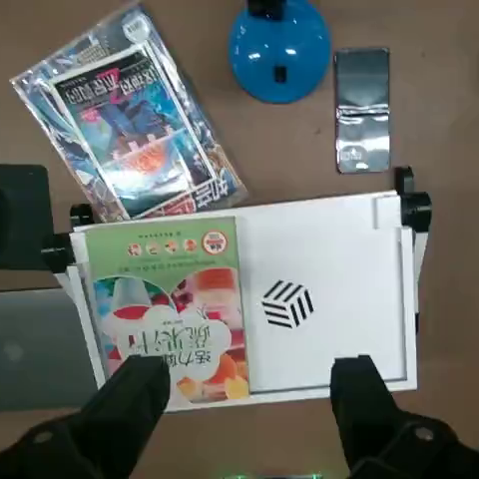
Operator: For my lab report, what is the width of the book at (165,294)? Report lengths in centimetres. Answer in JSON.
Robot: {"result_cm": 19}
